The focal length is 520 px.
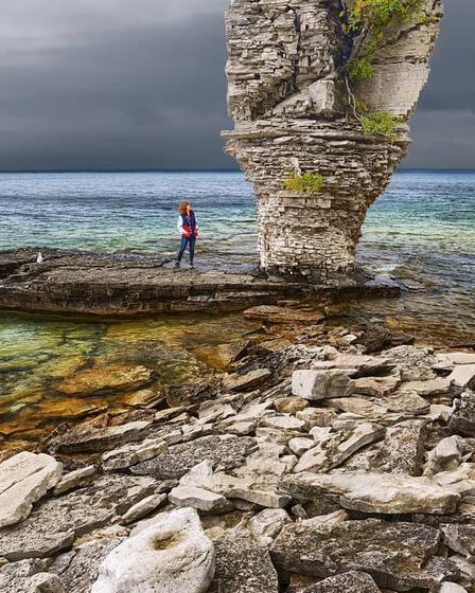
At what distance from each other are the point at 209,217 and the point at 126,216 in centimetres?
630

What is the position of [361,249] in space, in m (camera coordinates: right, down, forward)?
(5.11, -1.92, 22.64)

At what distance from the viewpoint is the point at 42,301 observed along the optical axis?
42.8 ft

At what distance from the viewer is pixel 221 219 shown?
3391 centimetres

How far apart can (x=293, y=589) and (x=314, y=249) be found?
12.3 metres

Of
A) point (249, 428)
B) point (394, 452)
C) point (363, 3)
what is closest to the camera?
point (394, 452)

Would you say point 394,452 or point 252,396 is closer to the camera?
point 394,452

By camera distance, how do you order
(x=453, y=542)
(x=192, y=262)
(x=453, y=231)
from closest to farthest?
(x=453, y=542), (x=192, y=262), (x=453, y=231)

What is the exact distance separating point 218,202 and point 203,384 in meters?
41.7

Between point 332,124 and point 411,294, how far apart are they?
4984mm

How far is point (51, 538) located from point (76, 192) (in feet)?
212

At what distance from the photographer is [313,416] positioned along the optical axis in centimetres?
502

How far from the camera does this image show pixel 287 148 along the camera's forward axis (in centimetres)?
1342

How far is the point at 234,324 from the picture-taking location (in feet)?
37.3

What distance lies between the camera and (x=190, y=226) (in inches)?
626

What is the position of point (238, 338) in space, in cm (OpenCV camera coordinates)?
(-1, 84, 1026)

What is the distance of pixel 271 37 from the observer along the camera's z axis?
41.4 ft

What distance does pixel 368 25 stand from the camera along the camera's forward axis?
12582mm

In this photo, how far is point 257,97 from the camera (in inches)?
522

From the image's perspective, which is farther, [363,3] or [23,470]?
[363,3]

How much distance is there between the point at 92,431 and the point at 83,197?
53377 mm

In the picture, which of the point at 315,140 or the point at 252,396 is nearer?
the point at 252,396

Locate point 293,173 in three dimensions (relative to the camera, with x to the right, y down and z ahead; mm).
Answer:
(1359, -3092, 13575)
